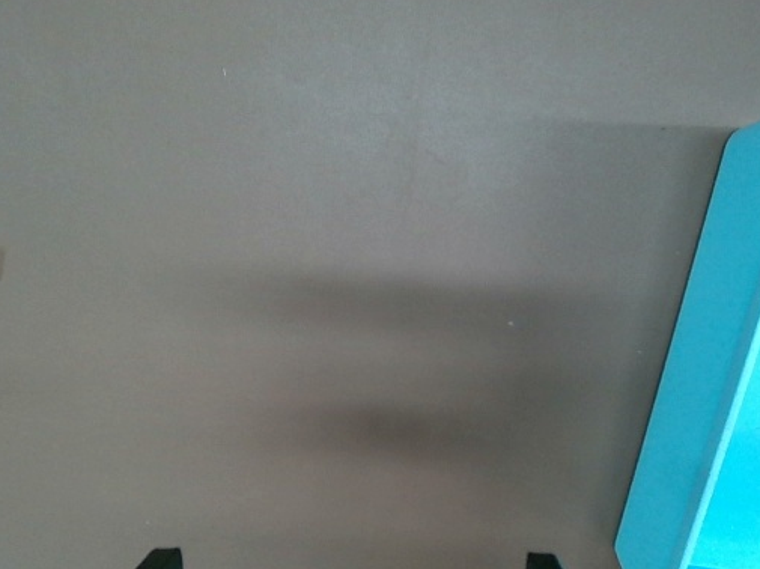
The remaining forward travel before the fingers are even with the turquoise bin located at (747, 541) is 24.5 cm.
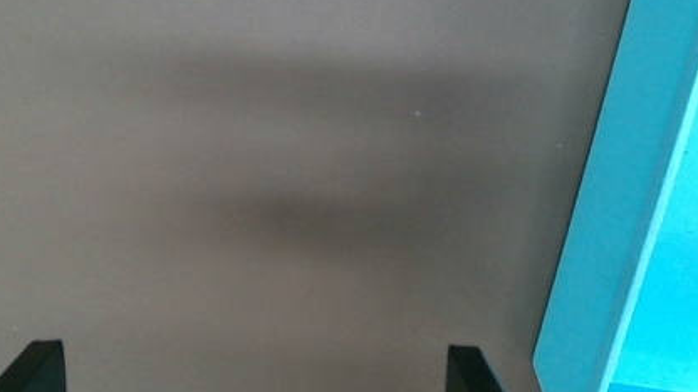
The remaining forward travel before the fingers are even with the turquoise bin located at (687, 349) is 24.3 cm.
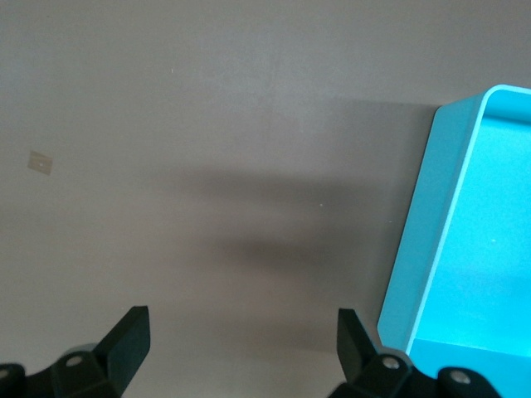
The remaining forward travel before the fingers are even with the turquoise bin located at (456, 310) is 24.1 cm.
